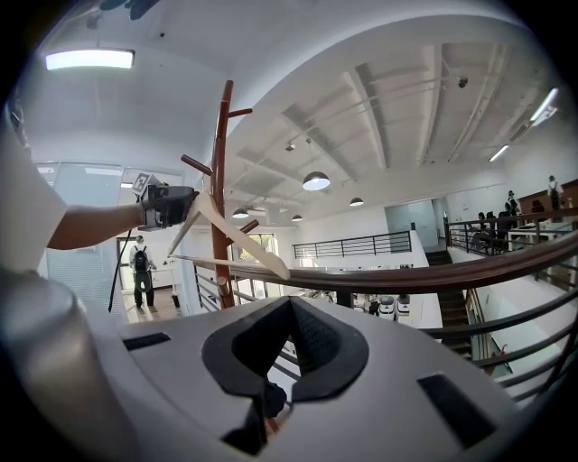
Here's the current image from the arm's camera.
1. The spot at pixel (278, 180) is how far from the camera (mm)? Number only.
5009
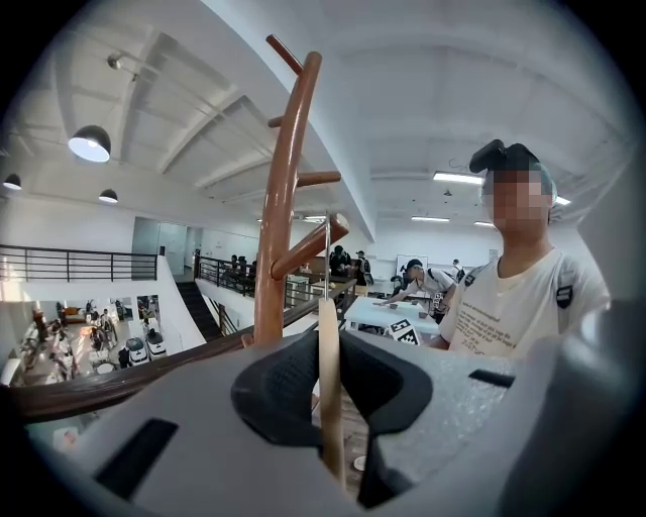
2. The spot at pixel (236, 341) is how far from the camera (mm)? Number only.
537
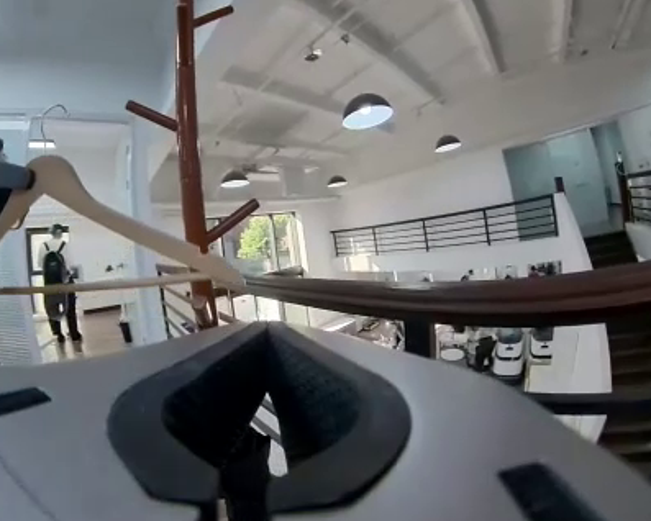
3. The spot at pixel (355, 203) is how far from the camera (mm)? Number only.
7366
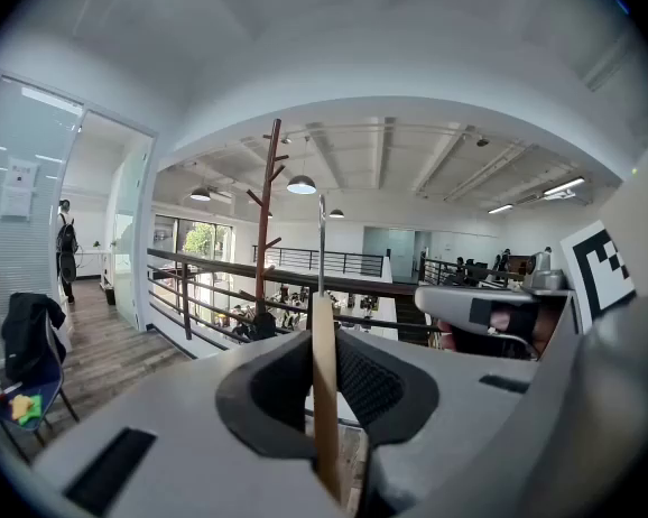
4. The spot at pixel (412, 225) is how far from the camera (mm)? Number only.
6236
